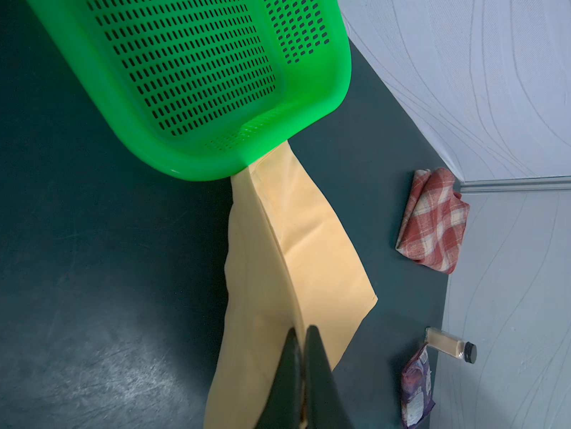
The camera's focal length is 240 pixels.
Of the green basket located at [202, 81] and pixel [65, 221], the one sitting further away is the green basket located at [202, 81].
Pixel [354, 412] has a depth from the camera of 46.2 centimeters.
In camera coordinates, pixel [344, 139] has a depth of 42.3 centimeters.
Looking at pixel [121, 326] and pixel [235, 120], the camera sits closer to pixel [121, 326].
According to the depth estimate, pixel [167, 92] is 25.8 centimeters from the camera.
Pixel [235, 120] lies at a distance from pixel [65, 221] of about 19.0 centimeters.
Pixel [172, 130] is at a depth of 26.4 centimeters.
